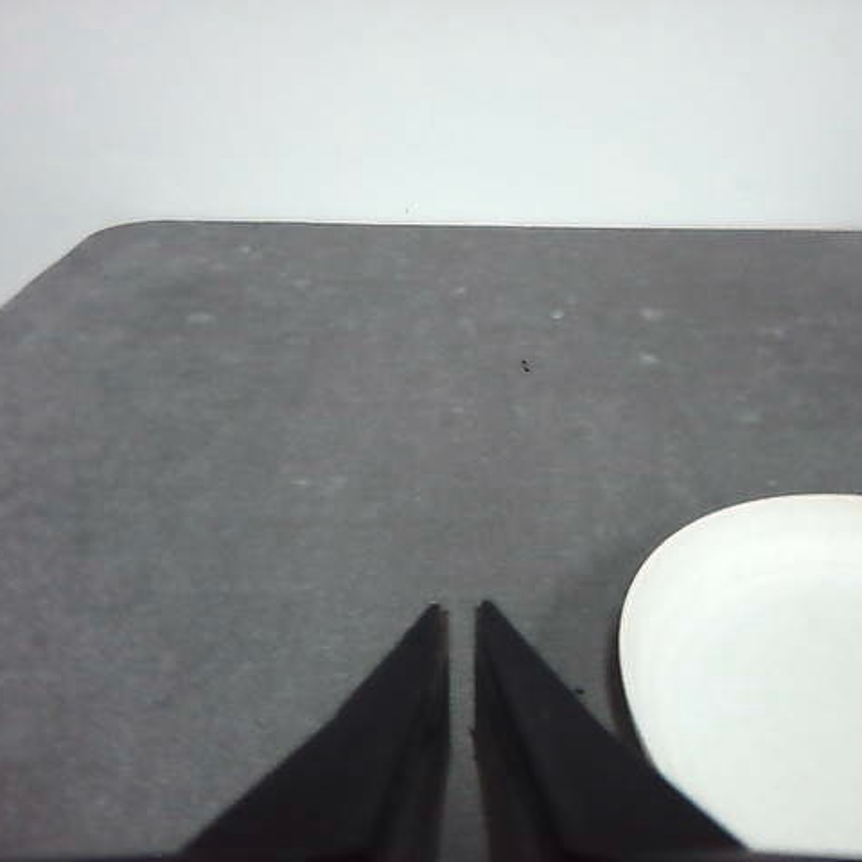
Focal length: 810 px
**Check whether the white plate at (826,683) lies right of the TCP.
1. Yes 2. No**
1.

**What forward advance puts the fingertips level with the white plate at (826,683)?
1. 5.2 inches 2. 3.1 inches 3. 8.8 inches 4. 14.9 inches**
1.

